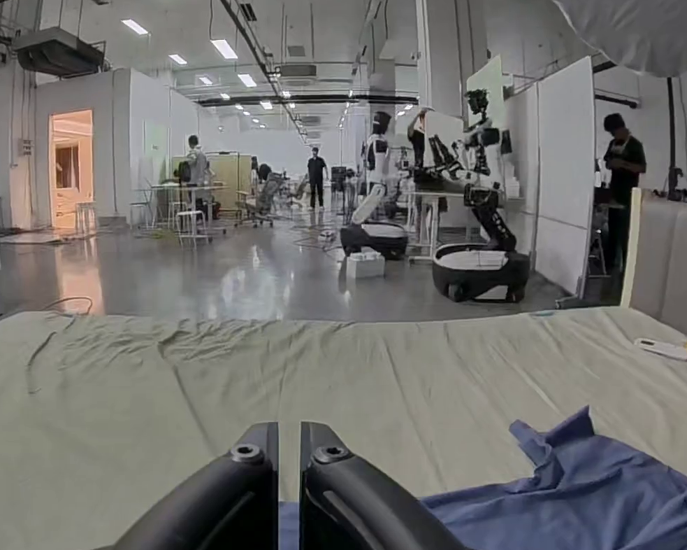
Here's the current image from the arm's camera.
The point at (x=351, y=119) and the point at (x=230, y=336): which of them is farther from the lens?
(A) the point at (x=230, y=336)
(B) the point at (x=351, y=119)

B

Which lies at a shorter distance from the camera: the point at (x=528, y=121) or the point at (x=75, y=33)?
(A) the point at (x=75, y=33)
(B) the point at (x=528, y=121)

B

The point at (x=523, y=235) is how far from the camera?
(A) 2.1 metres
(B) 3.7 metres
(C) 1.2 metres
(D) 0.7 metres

B

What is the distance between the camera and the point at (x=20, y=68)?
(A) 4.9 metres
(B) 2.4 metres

A

